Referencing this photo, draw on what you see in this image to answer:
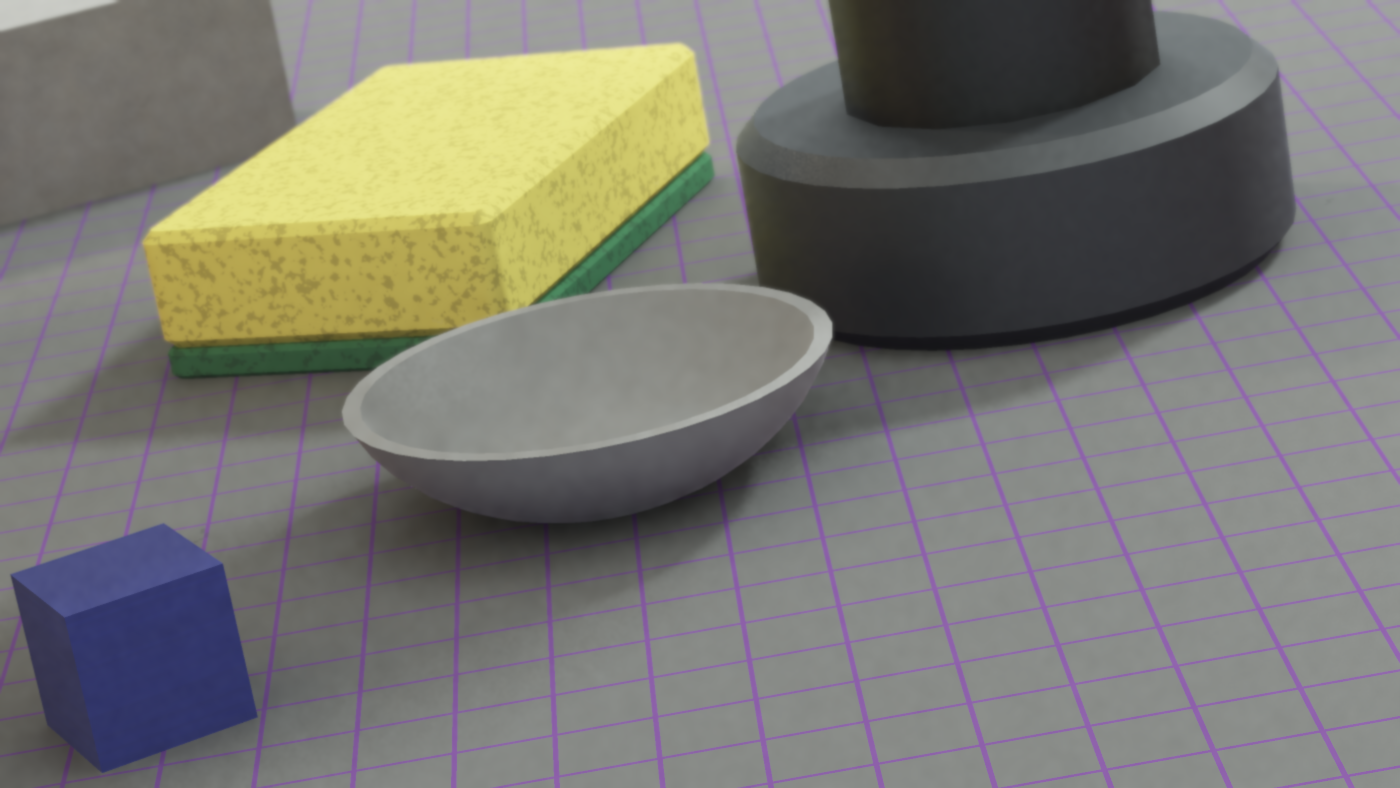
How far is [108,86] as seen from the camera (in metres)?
0.861

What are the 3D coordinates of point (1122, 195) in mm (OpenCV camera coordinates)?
(72, -34, 653)

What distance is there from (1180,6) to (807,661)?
35.2cm

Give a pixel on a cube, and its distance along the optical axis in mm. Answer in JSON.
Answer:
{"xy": [134, 646], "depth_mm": 552}

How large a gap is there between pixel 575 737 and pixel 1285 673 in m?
0.099

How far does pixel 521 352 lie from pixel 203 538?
0.064m

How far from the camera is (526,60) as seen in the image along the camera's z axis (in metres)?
0.796

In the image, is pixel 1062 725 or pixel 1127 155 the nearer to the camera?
pixel 1062 725

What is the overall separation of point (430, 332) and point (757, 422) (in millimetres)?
118

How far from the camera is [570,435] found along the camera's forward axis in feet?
2.120

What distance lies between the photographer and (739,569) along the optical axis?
0.587m

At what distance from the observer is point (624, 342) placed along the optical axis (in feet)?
2.170

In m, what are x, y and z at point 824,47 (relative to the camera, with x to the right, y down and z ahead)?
(0.029, -0.079, 0.885)

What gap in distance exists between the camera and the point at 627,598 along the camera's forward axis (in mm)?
583

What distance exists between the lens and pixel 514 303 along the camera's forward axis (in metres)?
0.701

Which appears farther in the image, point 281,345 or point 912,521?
point 281,345

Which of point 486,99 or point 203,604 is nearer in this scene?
point 203,604

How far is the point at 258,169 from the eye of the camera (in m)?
0.749
